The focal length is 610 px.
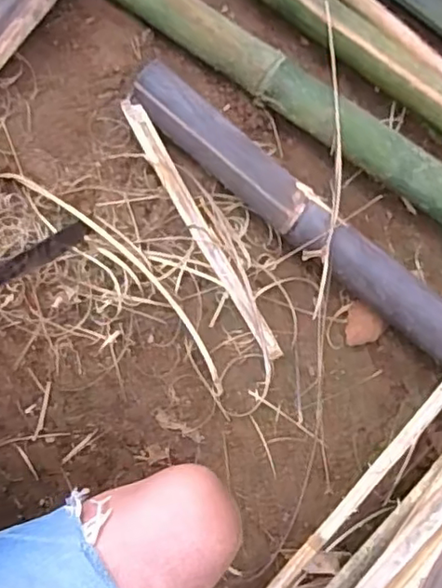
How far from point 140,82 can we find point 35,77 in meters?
0.186

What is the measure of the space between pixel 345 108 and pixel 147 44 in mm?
314

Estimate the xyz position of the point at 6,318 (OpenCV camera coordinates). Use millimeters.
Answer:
(-301, 37, 826)

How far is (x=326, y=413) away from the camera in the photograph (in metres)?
0.852

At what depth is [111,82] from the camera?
0.941 meters

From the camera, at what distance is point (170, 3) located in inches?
36.37

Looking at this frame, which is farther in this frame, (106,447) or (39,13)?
(39,13)

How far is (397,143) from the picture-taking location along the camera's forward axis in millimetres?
874

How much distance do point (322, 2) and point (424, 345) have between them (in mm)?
497

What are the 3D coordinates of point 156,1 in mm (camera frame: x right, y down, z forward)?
(-97, -412, 931)

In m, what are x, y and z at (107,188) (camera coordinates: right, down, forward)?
(-0.165, -0.146, 0.884)

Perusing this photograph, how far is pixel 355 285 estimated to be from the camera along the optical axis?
33.40 inches

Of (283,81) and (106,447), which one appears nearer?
(106,447)

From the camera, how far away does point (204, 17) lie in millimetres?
918

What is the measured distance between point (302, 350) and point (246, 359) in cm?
8.3

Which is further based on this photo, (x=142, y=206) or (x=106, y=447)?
(x=142, y=206)

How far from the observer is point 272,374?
85.1 cm

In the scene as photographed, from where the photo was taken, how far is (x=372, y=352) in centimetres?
88.3

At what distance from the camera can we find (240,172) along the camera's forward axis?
2.868ft

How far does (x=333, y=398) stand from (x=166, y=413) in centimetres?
23.8

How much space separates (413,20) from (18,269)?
0.708 metres
